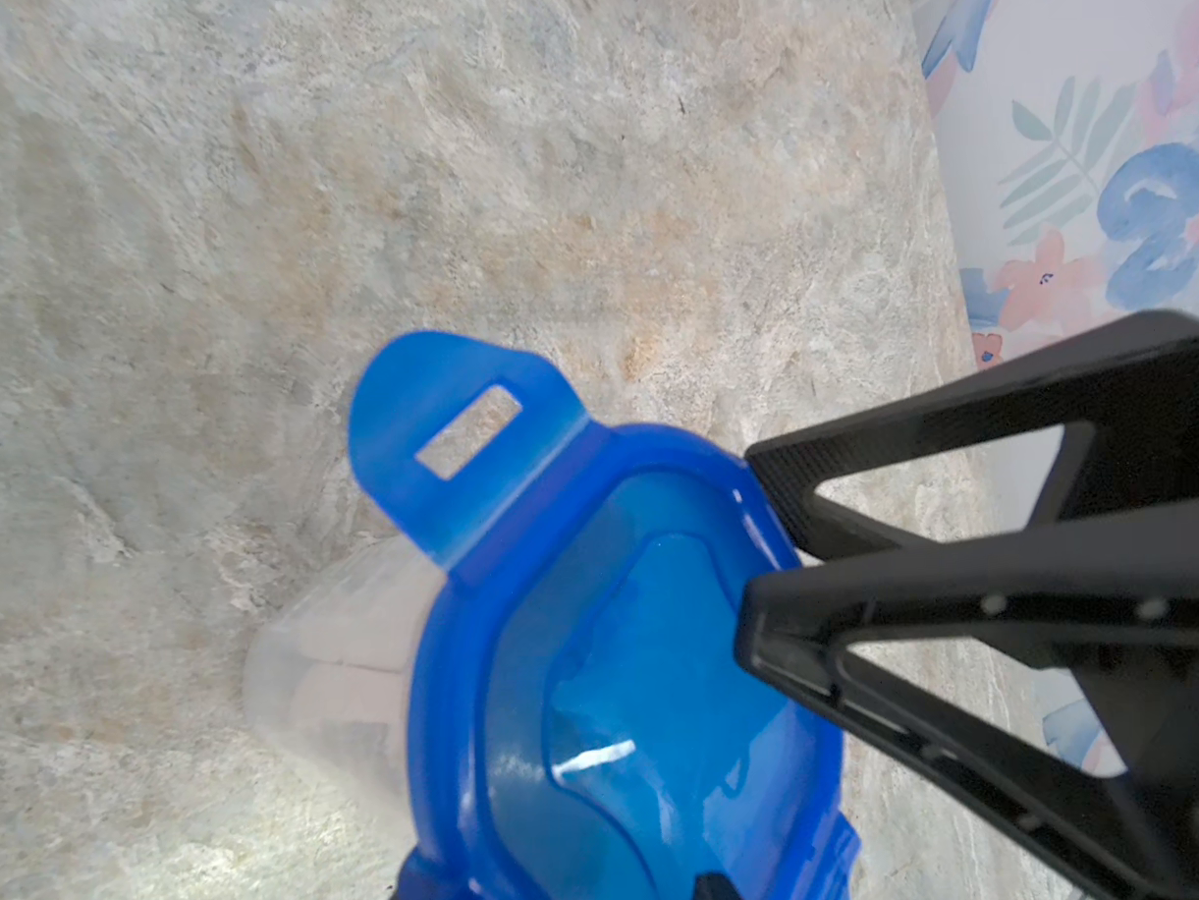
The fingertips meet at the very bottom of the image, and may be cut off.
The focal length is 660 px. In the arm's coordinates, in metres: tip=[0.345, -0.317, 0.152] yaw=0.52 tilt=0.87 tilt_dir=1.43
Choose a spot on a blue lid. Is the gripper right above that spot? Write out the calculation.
Blue lid: at (616, 701)
Spot straight below the gripper: (567, 898)
Gap right in the image ~ 0.008 m
Gap up in the image ~ 0.026 m
Image right, in the arm's axes = (cos(yaw), sin(yaw)) = (cos(0.52), sin(0.52)) = (0.868, 0.497)
Image up, in the arm's axes = (-sin(yaw), cos(yaw)) = (-0.497, 0.868)
Move = gap right * image right + gap up * image up = 0.008 * (0.868, 0.497) + 0.026 * (-0.497, 0.868) = (-0.006, 0.027) m
Goal = tip + move = (0.345, -0.317) + (-0.006, 0.027) = (0.339, -0.290) m
Length of the move = sqrt((-0.006)**2 + 0.027**2) = 0.028 m
Lined up (within 0.02 m)? 0.028 >= 0.02, so no
